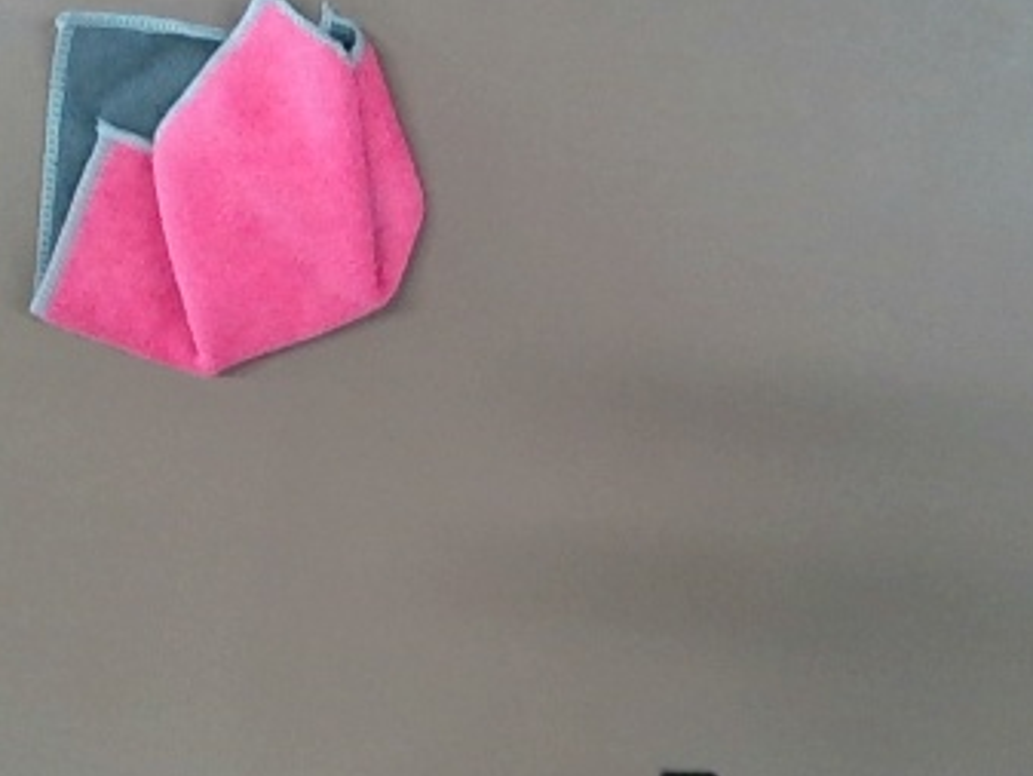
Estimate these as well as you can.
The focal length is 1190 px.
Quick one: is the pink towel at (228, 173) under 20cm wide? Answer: Yes.
